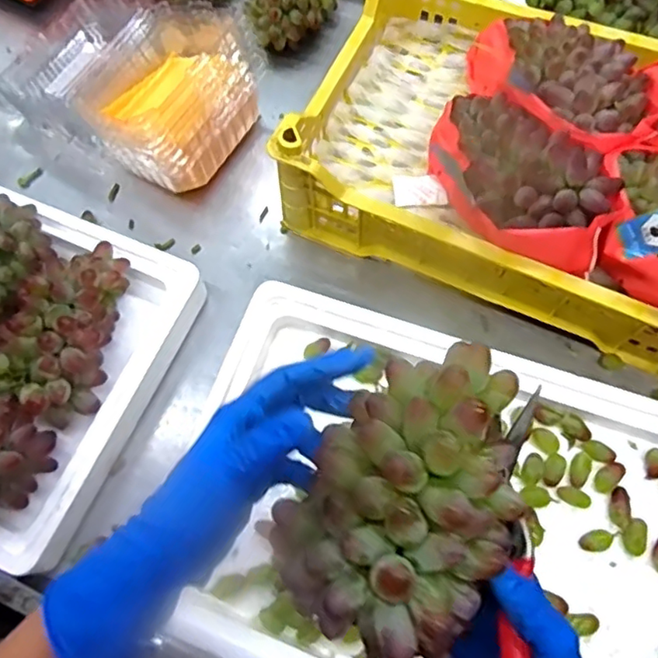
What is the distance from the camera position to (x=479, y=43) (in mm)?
606

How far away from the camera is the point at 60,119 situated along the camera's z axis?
0.635 m

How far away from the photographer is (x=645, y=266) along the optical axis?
1.608 feet

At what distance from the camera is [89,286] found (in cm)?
52.0

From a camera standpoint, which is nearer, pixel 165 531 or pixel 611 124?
pixel 165 531

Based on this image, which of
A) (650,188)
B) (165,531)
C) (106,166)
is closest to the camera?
(165,531)

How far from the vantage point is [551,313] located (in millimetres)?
577

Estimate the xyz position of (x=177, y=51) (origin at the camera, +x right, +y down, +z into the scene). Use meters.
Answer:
(-0.177, -0.324, 0.662)

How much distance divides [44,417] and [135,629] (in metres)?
0.285

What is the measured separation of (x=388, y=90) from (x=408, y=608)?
0.532 m

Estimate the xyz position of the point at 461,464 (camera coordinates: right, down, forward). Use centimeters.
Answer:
(5.8, 5.9, 27.4)

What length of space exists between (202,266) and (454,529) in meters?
0.433

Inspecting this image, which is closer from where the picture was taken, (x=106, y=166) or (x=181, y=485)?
(x=181, y=485)

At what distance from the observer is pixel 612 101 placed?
0.531 metres

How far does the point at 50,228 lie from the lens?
1.909 ft

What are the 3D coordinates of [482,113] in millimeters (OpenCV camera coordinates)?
(140, -197, 533)

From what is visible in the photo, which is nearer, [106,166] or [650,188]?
[650,188]

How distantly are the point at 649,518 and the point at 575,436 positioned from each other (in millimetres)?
81

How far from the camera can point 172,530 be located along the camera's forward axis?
0.998 ft

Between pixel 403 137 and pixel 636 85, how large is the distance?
8.64 inches

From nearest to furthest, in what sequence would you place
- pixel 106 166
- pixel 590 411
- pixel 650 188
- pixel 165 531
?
pixel 165 531
pixel 650 188
pixel 590 411
pixel 106 166

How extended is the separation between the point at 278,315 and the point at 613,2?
55.5 centimetres

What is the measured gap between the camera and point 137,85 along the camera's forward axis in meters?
0.640
